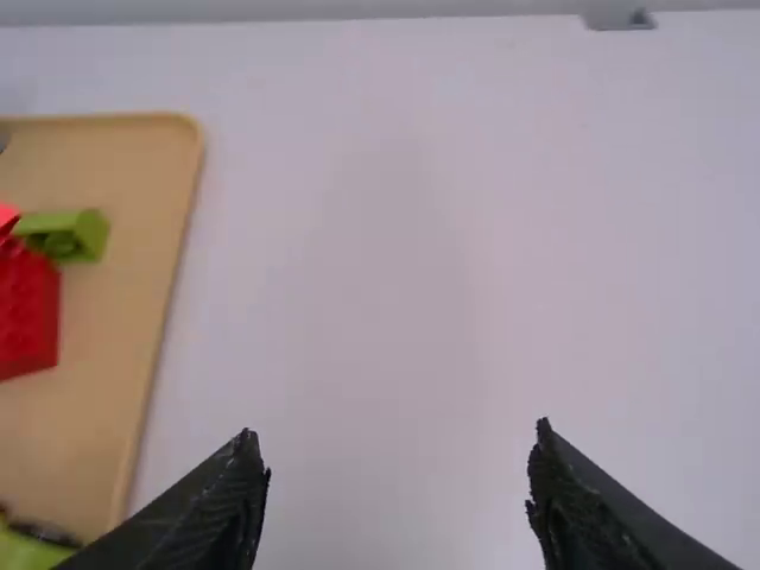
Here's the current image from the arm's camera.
required lateral move for the green block at (x=69, y=236) = left
approach-axis distance from the gripper tips to the green block at (x=69, y=236) (cm) = 18.1
